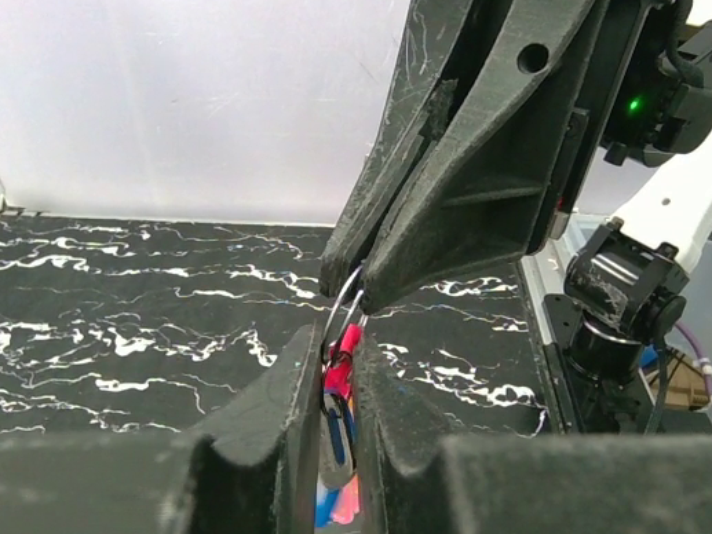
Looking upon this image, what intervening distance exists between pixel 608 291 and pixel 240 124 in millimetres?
482

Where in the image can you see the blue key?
(340,428)

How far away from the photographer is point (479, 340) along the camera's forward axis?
0.560 meters

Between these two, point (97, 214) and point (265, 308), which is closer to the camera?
point (265, 308)

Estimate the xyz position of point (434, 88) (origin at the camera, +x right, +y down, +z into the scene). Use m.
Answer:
(0.022, -0.050, 0.153)

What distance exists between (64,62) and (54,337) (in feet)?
1.164

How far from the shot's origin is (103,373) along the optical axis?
518 mm

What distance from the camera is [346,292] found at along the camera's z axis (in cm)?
13.0

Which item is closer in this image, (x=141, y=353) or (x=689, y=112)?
(x=689, y=112)

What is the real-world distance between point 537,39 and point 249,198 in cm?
64.7

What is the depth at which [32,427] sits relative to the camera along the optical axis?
46.8 cm

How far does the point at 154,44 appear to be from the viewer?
0.647 meters

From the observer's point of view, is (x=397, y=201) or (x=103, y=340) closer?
(x=397, y=201)

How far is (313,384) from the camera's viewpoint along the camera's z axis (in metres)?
0.122

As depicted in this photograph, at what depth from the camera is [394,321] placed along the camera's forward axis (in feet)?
1.908

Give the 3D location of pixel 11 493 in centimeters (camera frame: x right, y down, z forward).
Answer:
(-2.0, 1.3, 3.1)

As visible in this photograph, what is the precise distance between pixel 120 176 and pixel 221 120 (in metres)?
0.183

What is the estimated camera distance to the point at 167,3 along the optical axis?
2.027 ft
